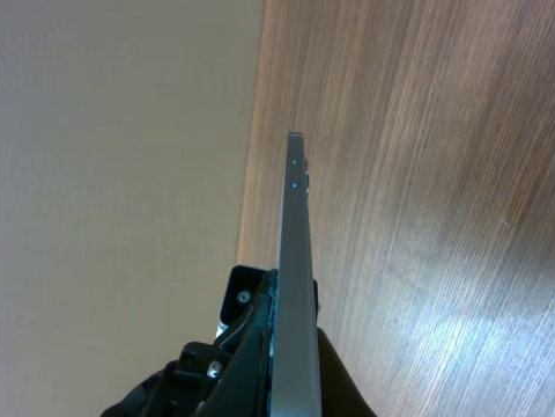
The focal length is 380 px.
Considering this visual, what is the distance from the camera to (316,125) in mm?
478

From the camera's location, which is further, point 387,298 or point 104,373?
point 104,373

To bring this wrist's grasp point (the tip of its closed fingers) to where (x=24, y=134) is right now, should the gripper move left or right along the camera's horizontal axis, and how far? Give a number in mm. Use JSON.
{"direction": "left", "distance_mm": 276}

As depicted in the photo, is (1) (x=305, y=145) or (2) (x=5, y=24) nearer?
(2) (x=5, y=24)

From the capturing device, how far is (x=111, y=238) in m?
0.519

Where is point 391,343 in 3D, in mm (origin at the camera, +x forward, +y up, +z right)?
(438, -159, 135)

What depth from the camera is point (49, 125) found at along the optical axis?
420 millimetres

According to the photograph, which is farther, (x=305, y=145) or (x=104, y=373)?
(x=104, y=373)

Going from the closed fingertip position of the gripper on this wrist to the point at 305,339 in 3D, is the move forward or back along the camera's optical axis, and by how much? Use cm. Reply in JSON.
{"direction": "back", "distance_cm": 1.8}

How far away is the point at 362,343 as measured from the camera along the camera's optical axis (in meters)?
0.476

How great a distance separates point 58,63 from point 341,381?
455 mm

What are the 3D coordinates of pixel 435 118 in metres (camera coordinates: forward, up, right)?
(0.353, 0.086, 0.151)

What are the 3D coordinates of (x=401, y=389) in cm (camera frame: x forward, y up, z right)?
(43.7, -21.3, 14.7)

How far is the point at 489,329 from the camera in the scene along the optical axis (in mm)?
344

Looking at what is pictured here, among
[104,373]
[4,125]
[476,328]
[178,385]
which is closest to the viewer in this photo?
[178,385]

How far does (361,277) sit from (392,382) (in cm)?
13.0

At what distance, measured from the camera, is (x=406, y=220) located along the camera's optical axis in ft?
1.301

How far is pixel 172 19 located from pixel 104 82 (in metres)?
0.113

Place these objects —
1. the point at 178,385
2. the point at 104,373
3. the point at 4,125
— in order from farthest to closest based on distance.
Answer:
the point at 104,373
the point at 4,125
the point at 178,385

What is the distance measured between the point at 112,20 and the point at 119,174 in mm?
181

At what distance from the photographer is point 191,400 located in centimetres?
18.9

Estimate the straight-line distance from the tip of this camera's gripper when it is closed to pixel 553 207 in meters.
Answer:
0.293

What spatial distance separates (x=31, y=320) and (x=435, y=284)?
50.2cm

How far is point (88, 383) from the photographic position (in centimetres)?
59.2

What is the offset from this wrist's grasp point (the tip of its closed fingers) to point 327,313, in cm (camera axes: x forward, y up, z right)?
(42.4, -11.0, 6.8)

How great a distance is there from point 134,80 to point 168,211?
0.619ft

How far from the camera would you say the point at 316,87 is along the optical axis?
18.40 inches
